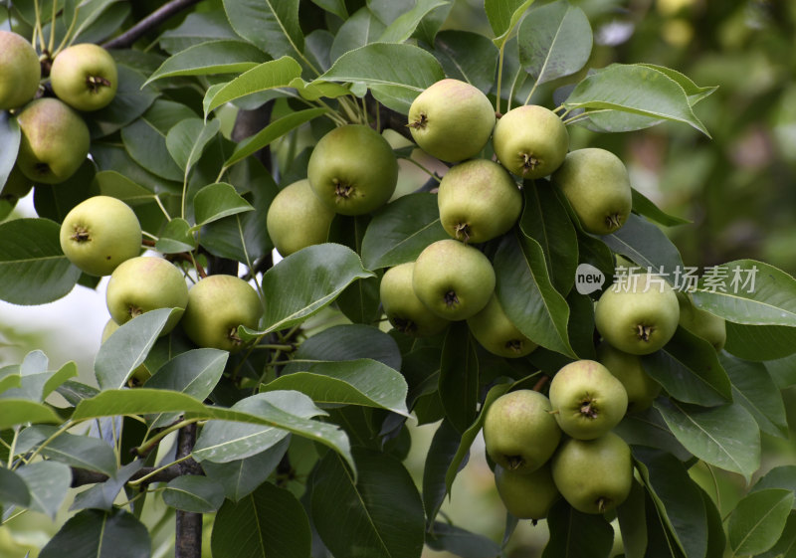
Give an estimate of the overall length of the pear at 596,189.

It's about 2 inches long.

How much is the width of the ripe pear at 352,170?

2 inches wide.

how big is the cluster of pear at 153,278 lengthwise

Probably 5 inches.

